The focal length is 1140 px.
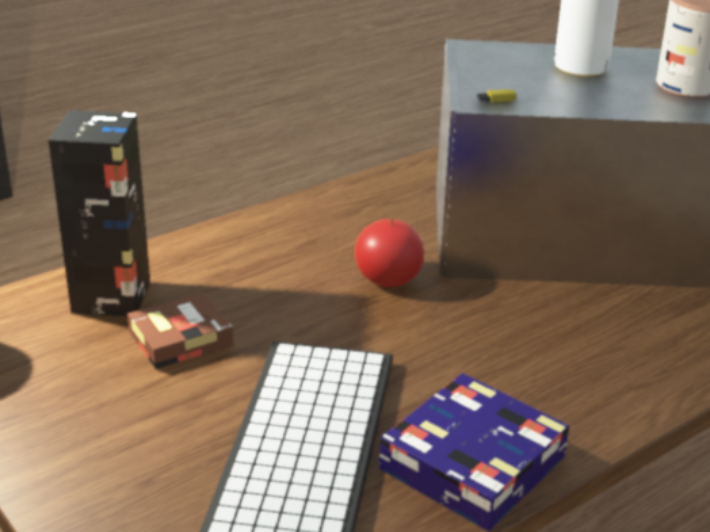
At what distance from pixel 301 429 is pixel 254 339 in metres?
0.18

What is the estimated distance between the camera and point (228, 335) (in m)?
1.24

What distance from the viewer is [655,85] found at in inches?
52.65

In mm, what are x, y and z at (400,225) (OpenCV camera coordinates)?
(53, -47, 1328)

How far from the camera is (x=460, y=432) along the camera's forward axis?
1.07 m

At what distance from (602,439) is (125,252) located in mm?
540

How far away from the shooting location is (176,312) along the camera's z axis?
1254 millimetres

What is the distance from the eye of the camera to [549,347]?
4.118 feet

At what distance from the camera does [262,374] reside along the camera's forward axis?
3.881 ft

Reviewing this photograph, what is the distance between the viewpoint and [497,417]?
3.571 ft

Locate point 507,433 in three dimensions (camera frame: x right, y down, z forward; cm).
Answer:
(14.3, 15.8, 106.9)

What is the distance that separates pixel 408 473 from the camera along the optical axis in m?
1.06

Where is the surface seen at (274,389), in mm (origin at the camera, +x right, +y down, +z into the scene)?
(-81, 124, 1158)

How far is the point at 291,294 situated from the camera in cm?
133.5
